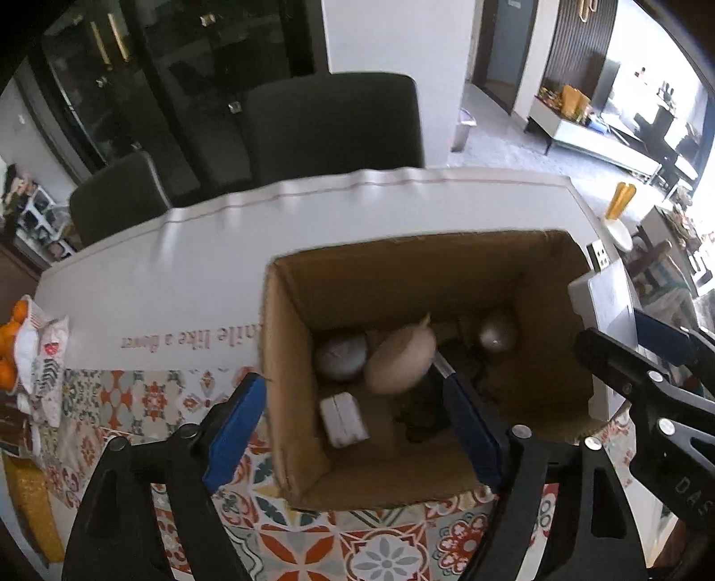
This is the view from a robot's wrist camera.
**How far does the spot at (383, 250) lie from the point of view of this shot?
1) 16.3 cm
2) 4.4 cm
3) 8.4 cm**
1

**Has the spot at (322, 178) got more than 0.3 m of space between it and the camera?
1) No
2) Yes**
2

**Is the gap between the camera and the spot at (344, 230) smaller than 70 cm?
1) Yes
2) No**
1

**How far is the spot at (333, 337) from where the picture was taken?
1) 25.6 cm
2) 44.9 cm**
1

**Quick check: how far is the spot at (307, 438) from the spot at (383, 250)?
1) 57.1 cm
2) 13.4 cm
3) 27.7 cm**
2

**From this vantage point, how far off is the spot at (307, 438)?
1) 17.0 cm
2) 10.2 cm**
1

